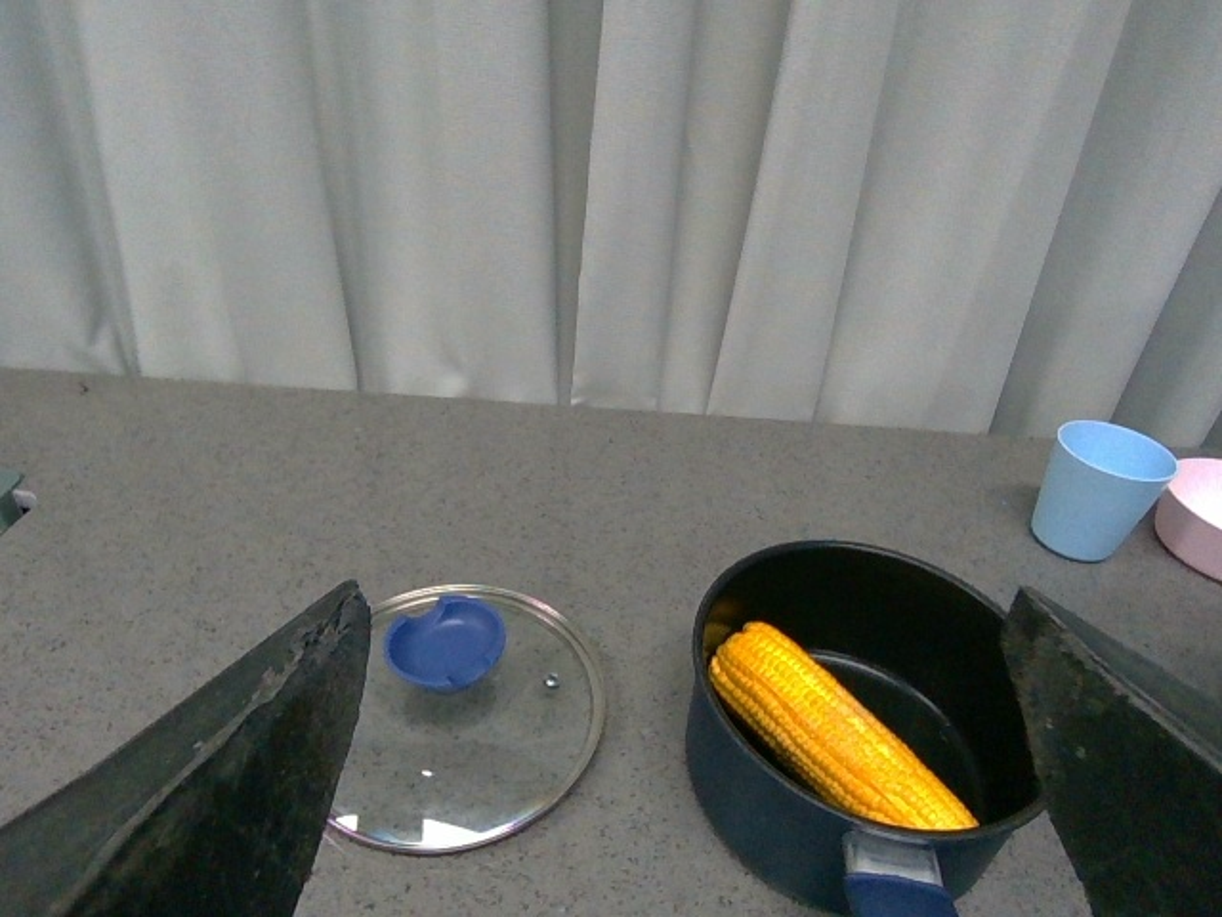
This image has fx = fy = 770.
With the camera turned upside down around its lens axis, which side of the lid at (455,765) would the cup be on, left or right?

left

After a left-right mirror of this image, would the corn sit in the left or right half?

left

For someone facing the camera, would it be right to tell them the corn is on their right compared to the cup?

yes

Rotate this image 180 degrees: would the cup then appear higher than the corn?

no

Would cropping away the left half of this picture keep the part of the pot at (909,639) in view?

yes

